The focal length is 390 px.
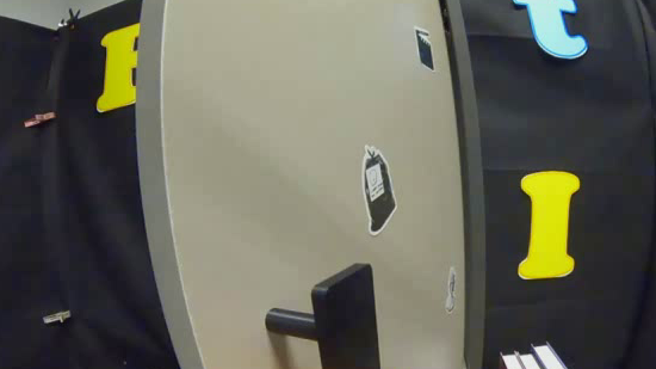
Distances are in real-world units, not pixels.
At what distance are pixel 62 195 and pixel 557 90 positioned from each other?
1.472 meters

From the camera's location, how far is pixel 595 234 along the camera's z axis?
0.851 m

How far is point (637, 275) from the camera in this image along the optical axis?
82.5 cm

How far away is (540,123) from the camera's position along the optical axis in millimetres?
867

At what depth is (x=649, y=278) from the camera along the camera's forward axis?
810mm

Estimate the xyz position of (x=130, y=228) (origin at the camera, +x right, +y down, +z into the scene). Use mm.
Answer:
(-565, 130, 1009)

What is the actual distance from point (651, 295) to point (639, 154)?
0.467 metres

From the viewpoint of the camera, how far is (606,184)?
84.1 cm

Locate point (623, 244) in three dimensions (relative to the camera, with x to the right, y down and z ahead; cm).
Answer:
(80.0, 16.8, 83.4)

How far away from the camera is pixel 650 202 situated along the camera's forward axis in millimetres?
814

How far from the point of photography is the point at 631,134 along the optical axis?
820mm

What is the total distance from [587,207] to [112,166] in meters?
1.310

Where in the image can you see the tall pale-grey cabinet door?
(285, 167)

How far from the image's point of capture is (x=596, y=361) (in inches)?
33.47

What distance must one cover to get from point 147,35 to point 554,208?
99.3 centimetres

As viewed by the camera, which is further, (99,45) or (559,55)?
(99,45)

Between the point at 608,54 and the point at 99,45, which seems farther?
the point at 99,45
